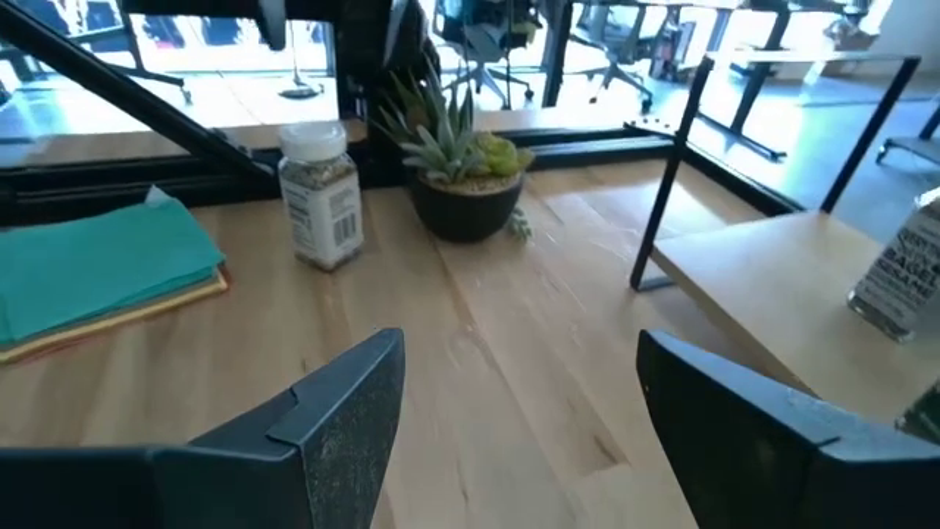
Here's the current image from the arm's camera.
Q1. What translation of the gripper, in its own frame, lands the fingertips on the white lid?
a) left by 12.0 cm / down by 2.4 cm / forward by 22.9 cm
b) right by 12.0 cm / down by 2.4 cm / forward by 22.9 cm
c) right by 12.0 cm / up by 2.4 cm / forward by 22.9 cm
d) left by 12.0 cm / up by 2.4 cm / forward by 22.9 cm
A1. d) left by 12.0 cm / up by 2.4 cm / forward by 22.9 cm

Q2. sideways offset the potted plant vs gripper
A2. Left by 2.0 cm

Q3. For alignment with the jar at pixel column 317, row 174, what lateral step should the arm take?
a) right by 12.1 cm
b) left by 12.1 cm
A3. b) left by 12.1 cm

Q4. How far forward along the tool axis does the jar at pixel column 317, row 174 sit relative to the gripper's fingertips?
a) 11.1 cm
b) 23.0 cm
A4. b) 23.0 cm

